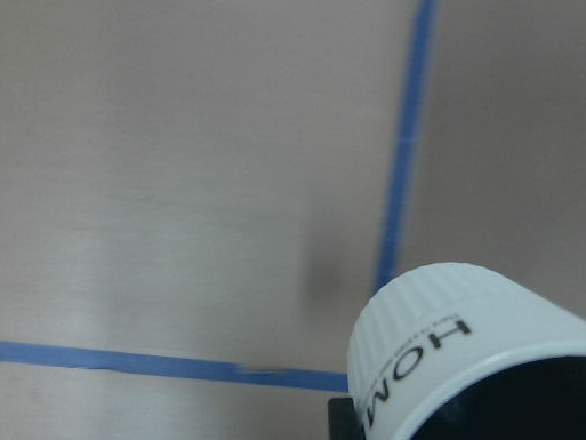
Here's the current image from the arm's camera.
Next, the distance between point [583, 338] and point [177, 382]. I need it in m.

About 0.196 m.

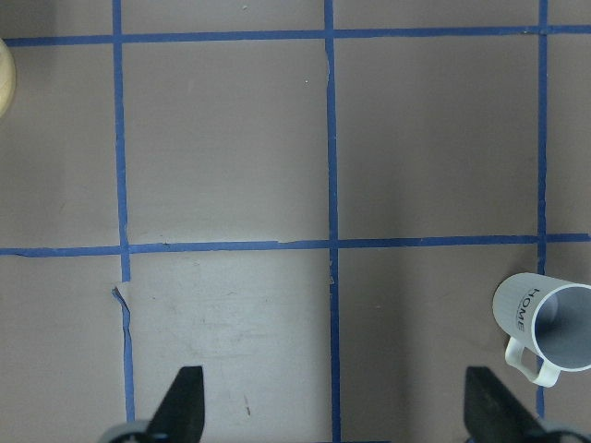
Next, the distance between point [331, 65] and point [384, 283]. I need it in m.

About 0.255 m.

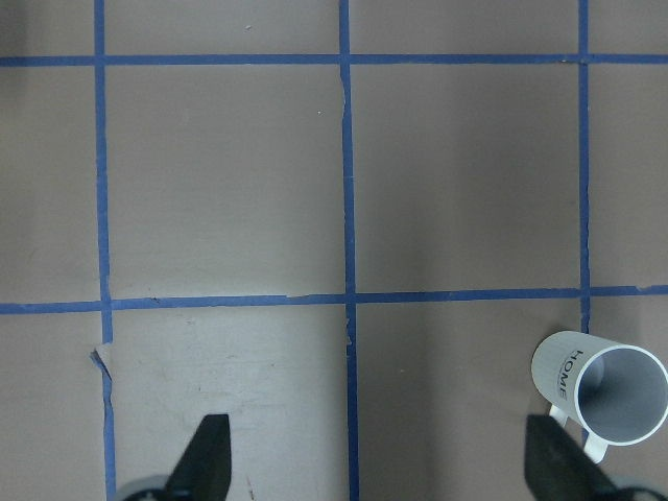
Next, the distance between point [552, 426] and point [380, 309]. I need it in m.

About 0.350 m.

